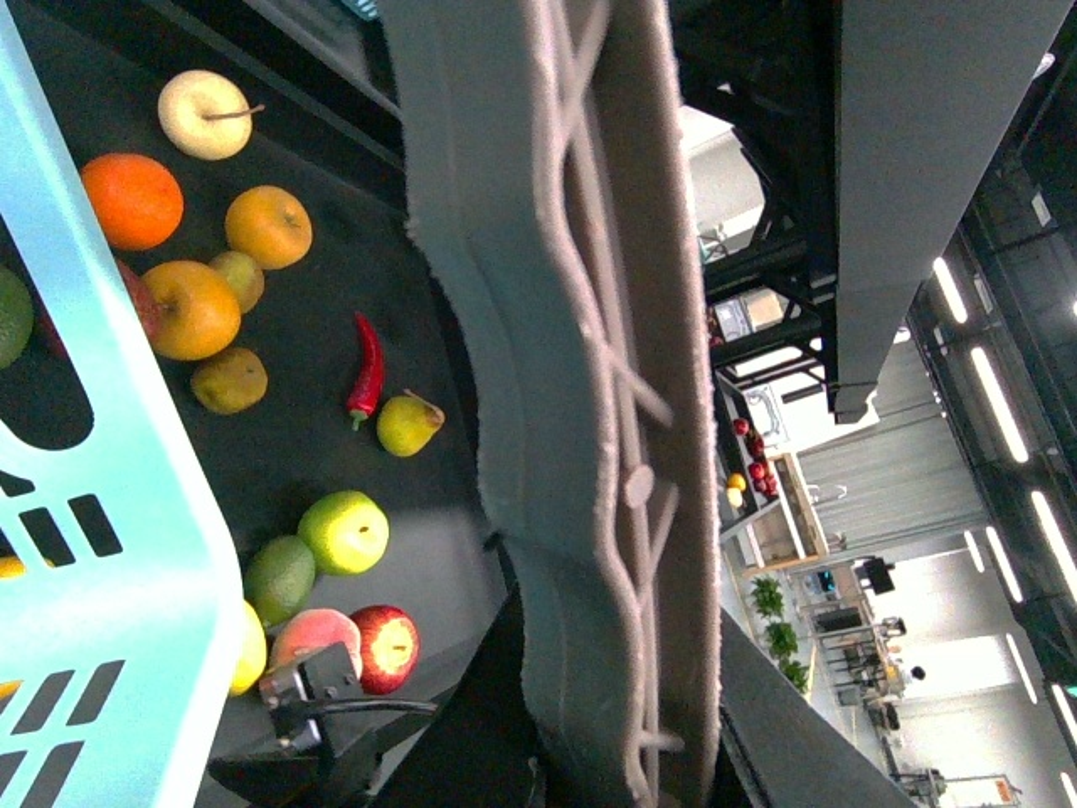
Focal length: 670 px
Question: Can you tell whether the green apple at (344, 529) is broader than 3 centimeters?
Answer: Yes

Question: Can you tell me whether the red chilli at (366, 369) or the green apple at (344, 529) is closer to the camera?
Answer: The green apple

